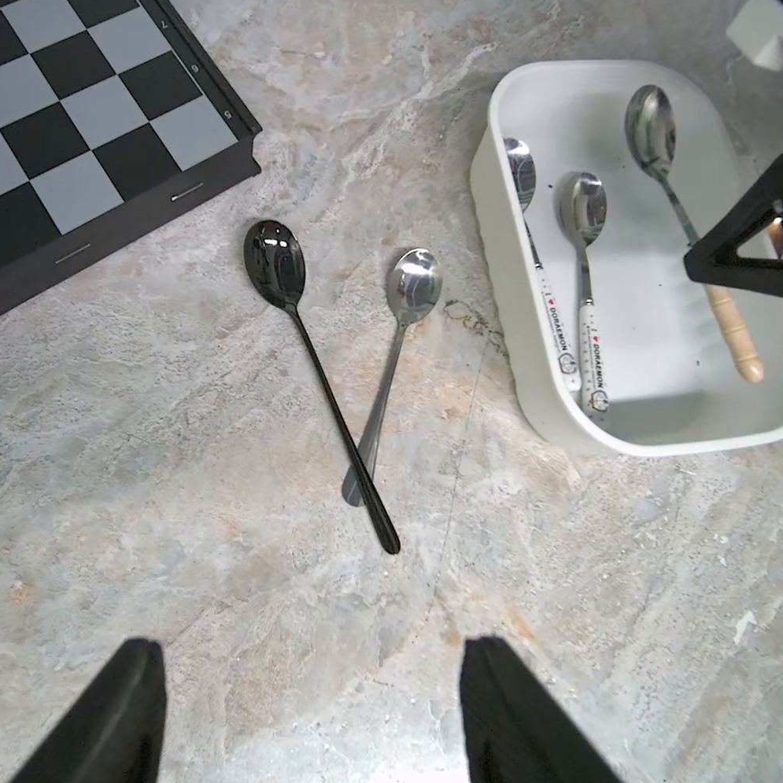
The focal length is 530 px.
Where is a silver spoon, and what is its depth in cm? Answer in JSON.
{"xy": [415, 282], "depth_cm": 34.1}
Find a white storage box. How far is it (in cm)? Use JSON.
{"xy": [682, 400], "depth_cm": 35.4}
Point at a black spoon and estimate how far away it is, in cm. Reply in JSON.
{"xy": [273, 252], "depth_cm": 33.2}
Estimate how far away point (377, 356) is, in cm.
34.7
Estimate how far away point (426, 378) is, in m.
0.346
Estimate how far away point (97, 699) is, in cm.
7.8
